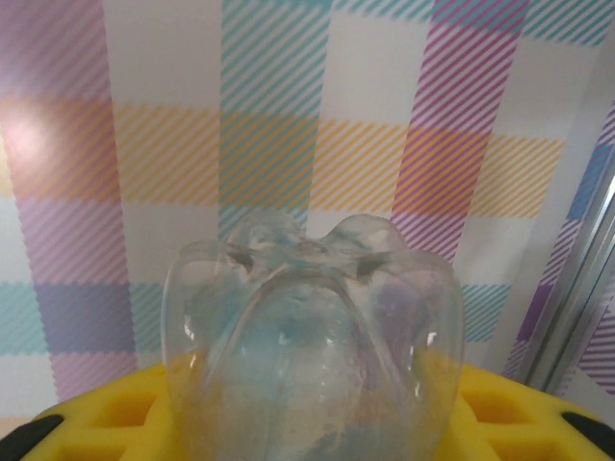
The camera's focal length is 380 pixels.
| the spot at column 253, row 139 distance from lens | 34.0 cm |
| camera distance the spot at column 528, row 236 minus the spot at column 19, row 230 | 10.1 cm |
| estimated depth of the spot at column 499, row 336 | 49.7 cm |
| the spot at column 125, row 301 camera distance | 38.4 cm |
